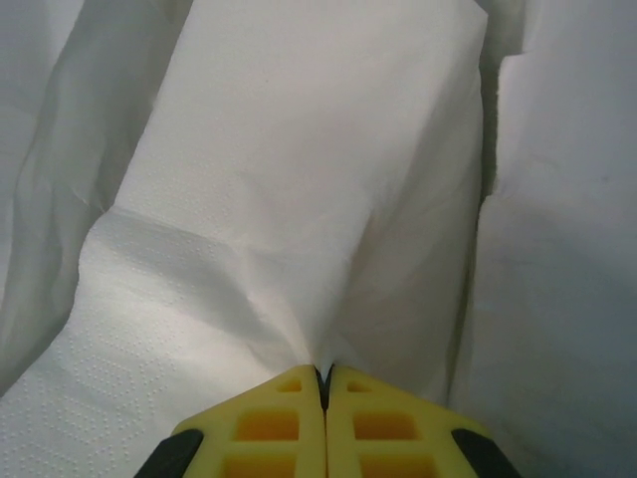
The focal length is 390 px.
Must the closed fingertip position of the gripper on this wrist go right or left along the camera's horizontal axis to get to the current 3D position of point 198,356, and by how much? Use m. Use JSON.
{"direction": "left", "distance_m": 0.033}

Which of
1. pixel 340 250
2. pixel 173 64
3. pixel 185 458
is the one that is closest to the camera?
pixel 185 458

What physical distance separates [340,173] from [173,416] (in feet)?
0.255

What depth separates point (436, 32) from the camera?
102mm

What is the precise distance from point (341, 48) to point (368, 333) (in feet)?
0.256

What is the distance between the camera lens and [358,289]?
0.326 ft

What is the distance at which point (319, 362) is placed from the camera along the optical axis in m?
0.090

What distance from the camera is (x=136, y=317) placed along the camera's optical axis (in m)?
0.107

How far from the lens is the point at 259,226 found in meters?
0.107

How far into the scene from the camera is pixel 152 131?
0.115 m

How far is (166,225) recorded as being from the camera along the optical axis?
11.2cm

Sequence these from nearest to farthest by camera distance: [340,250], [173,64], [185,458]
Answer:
[185,458], [340,250], [173,64]

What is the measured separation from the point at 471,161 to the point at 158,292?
9.4cm

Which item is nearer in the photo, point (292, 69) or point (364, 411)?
point (364, 411)

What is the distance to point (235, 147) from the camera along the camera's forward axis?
11.3 centimetres

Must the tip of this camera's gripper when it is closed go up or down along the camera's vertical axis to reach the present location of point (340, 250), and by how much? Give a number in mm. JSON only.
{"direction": "up", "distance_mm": 33}

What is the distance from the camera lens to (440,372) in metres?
0.116

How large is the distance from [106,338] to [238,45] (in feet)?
0.303

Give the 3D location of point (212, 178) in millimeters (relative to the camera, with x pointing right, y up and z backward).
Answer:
(-31, 19, -113)

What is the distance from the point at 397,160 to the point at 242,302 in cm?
5.4

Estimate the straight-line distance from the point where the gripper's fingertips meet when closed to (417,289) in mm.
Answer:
36

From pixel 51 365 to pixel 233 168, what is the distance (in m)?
0.074

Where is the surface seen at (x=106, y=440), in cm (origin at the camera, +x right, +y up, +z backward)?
(-5.6, -5.2, -10.2)

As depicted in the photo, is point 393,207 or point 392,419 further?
point 393,207

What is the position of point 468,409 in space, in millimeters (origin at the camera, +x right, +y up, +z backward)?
(40, -45, -105)

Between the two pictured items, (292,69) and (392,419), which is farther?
(292,69)

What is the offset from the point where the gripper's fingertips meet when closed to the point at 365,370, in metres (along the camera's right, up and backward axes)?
(0.011, 0.001, -0.009)
